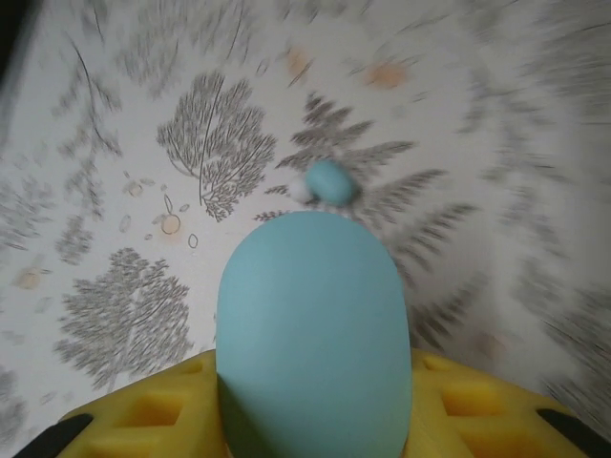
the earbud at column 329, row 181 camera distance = 15cm
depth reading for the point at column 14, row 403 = 16cm
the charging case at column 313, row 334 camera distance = 7cm
